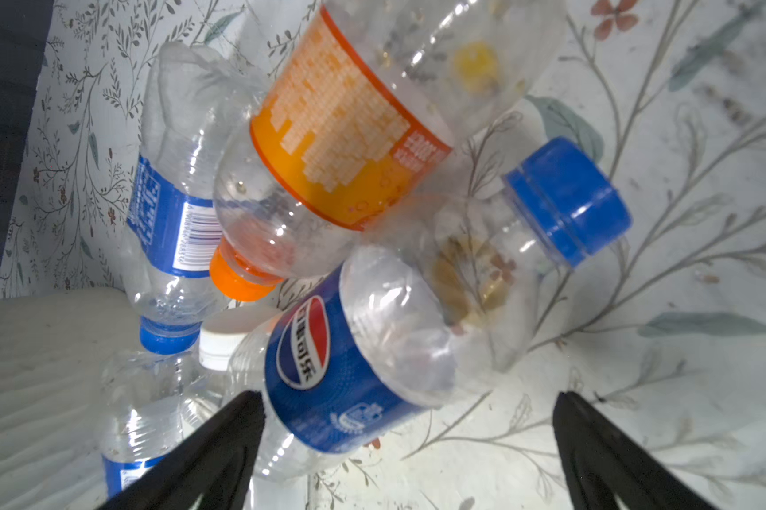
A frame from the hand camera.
(1) Compared with the orange-labelled bottle @ (341, 117), does the blue-labelled bottle @ (350, 370) have more room between it and the photo's top edge?
A: yes
B: no
Solution: A
(2) If this picture were rotated 90 degrees counterclockwise, which of the orange-labelled bottle @ (341, 117) or the blue-labelled bottle @ (350, 370) would be further left?
A: the orange-labelled bottle
B: the blue-labelled bottle
Solution: A
